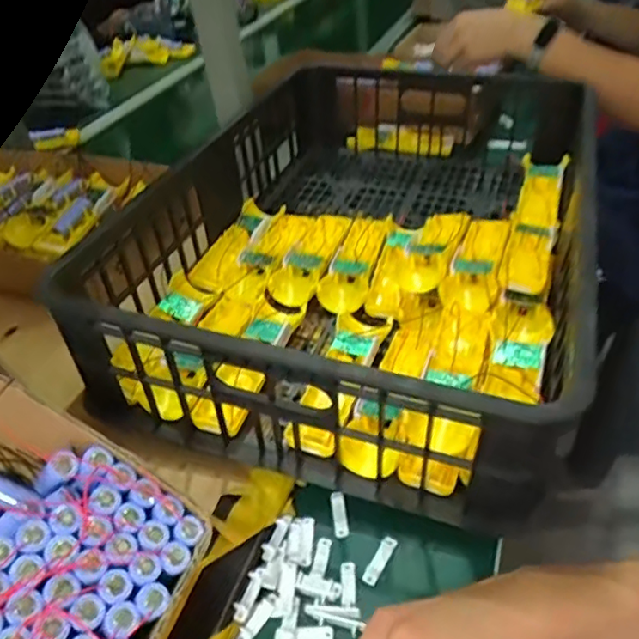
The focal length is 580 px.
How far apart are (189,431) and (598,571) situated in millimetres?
313

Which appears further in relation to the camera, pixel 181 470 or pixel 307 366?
pixel 181 470

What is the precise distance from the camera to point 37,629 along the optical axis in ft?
0.982

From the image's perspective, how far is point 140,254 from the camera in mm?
553

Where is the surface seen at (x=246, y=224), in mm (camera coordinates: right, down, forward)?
(-88, -115, 696)

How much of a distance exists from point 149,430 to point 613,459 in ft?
3.528

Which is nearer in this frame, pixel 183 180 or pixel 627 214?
pixel 183 180

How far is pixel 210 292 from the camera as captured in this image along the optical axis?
618mm

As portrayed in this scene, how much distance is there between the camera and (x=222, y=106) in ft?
2.565

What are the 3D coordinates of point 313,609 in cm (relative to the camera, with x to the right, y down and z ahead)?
(-0.4, 19.2, 38.2)

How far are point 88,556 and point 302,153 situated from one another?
2.154ft

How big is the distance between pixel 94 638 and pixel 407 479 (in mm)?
227

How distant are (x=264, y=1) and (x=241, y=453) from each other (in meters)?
1.947

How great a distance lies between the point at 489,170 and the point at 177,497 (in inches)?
24.54

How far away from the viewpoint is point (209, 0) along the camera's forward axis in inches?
26.69

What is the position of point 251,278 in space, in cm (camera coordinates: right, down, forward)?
(-7.4, -4.4, 62.7)

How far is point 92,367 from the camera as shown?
476 mm

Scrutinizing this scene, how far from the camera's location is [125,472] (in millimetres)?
367

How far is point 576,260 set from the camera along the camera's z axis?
0.434 metres

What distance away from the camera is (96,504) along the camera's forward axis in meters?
0.344

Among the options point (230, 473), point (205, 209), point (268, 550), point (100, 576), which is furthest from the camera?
point (205, 209)

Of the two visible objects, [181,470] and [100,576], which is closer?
[100,576]

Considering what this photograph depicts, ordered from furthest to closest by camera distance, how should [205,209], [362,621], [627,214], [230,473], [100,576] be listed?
[627,214] → [205,209] → [230,473] → [362,621] → [100,576]
